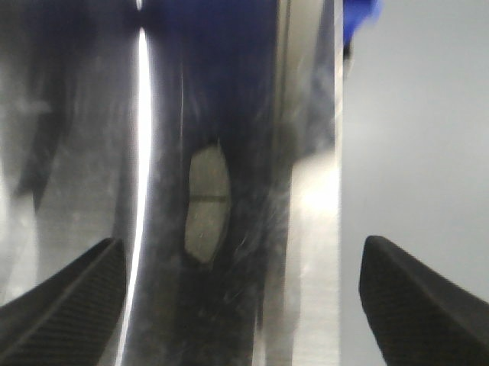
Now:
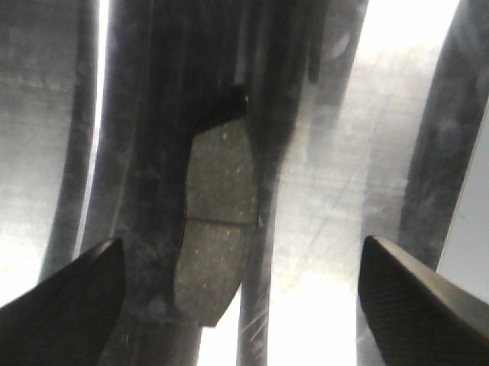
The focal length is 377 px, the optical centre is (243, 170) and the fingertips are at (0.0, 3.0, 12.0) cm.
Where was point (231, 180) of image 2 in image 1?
[213, 176]
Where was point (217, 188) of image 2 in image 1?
[205, 181]
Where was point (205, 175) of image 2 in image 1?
[199, 175]
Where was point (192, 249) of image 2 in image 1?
[193, 216]
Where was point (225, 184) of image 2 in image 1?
[209, 178]
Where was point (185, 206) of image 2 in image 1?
[189, 193]
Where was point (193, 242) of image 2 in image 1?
[193, 212]
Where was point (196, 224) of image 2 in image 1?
[195, 202]
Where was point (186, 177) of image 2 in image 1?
[189, 178]
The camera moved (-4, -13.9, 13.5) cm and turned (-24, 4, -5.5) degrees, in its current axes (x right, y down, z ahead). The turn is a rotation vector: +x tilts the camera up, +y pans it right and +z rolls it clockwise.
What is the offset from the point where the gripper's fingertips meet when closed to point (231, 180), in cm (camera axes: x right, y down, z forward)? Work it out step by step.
In image 1: (213, 176)
Lens distortion: small
Corrected for the turn = (213, 176) rotated by (24, -4, 5.5) degrees = (190, 4)
Parallax in y = 4 - 180 = -176 px
Pixels from centre = 4 - 170 = -166 px
Depth = (focal length * move down - pixels from centre * move ahead) / parallax = (377 * (-13.9) - (-166) * 13.5) / (-176) = (-5240.3 - (-2241)) / (-176) = -2999.3 / (-176) = 17.0 cm
Right of the camera = (x - centre x) * depth / focal length = (231 - 243) * 17.0 / 377 = -0.5 cm
Down from the camera = (y - centre y) * depth / focal length = (180 - 170) * 17.0 / 377 = 0.5 cm
Offset = (right, down, depth) - fingertips = (-0.5, 0.5, 17.0) - (0.0, 3.0, 12.0) = (-0.5, -2.5, 5.0) cm
Between the fingers? no
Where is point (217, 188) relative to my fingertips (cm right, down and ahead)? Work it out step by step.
In image 1: (205, 181)
Lens distortion: small
Corrected for the turn = (205, 181) rotated by (24, -4, 5.5) degrees = (181, 9)
Parallax in y = 9 - 188 = -179 px
Pixels from centre = 9 - 170 = -161 px
Depth = (focal length * move down - pixels from centre * move ahead) / parallax = (377 * (-13.9) - (-161) * 13.5) / (-179) = (-5240.3 - (-2173.5)) / (-179) = -3066.8 / (-179) = 17.1 cm
Right of the camera = (x - centre x) * depth / focal length = (217 - 243) * 17.1 / 377 = -1.2 cm
Down from the camera = (y - centre y) * depth / focal length = (188 - 170) * 17.1 / 377 = 0.8 cm
Offset = (right, down, depth) - fingertips = (-1.2, 0.8, 17.1) - (0.0, 3.0, 12.0) = (-1.2, -2.2, 5.1) cm
Between the fingers? no
